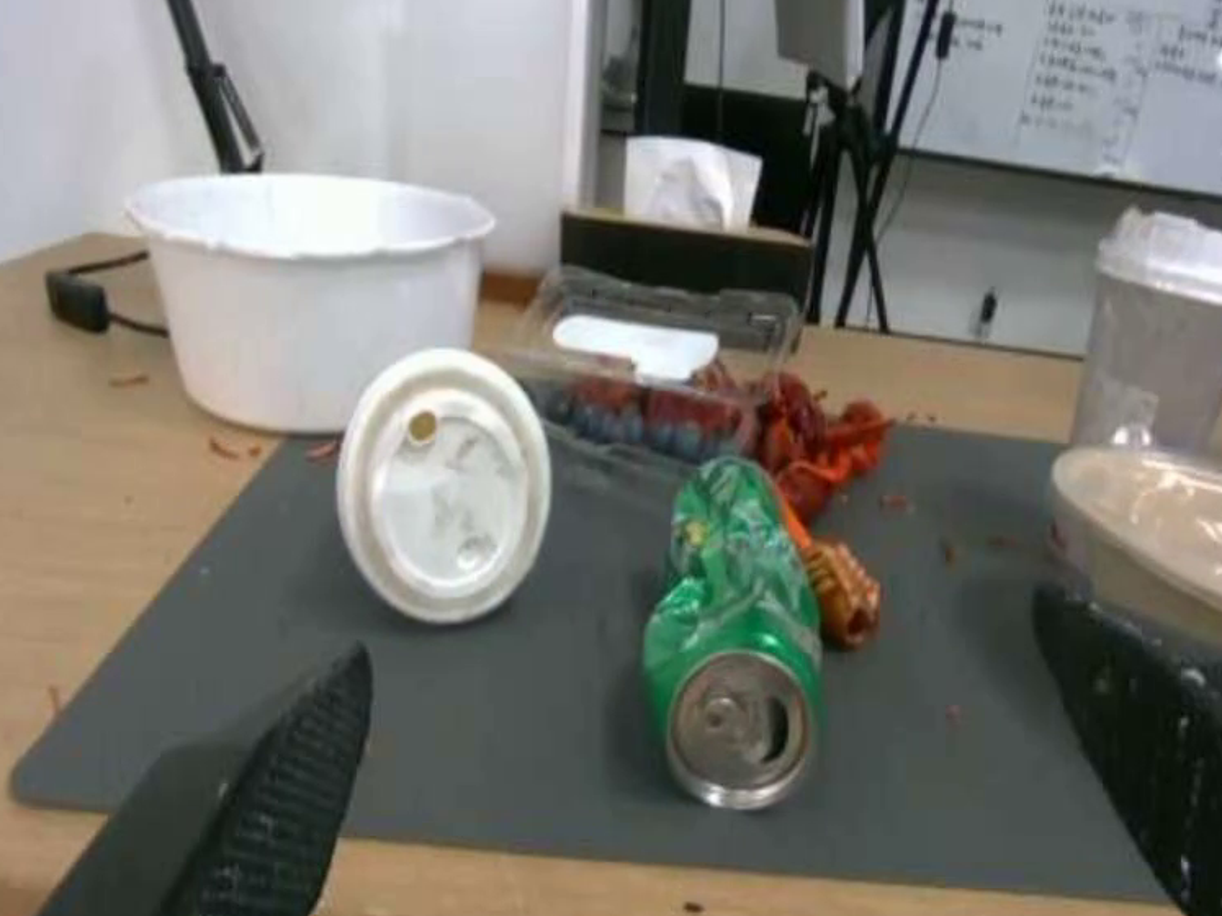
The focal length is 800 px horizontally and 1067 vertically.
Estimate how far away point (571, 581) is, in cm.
40.2
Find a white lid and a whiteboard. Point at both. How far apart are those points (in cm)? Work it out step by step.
White lid: at (444, 465), depth: about 33.6 cm
Whiteboard: at (1168, 80), depth: about 234.6 cm
Difference in the image plane: about 199.3 cm
Depth difference = 234.6 - 33.6 = 201.0 cm
Distance = sqrt(difference in the image plane^2 + depth difference^2) = sqrt(199.3^2 + 201.0^2) = 283.1 cm
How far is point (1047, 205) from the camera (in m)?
2.66
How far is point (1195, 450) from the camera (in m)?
0.44
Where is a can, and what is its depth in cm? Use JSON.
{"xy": [732, 645], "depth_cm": 27.3}
